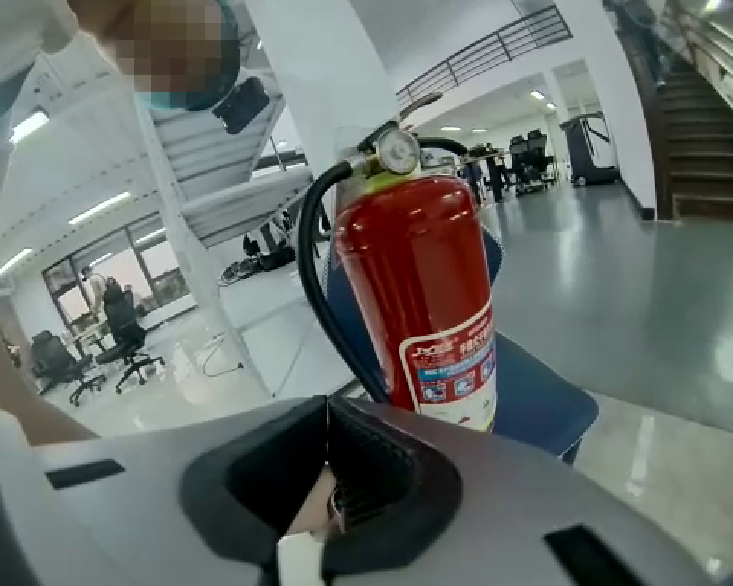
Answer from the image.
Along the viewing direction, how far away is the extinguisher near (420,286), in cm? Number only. 16.5
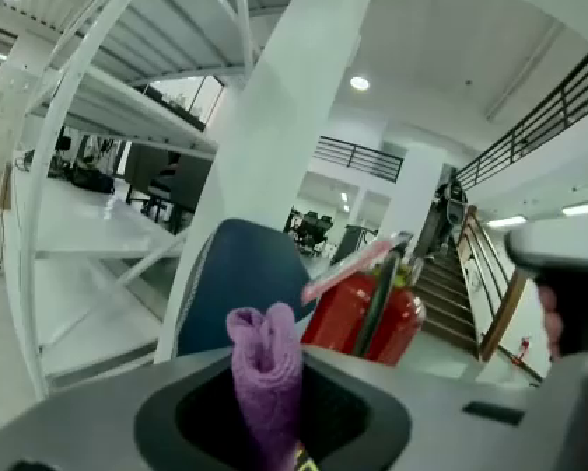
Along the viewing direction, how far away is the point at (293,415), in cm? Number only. 7.7
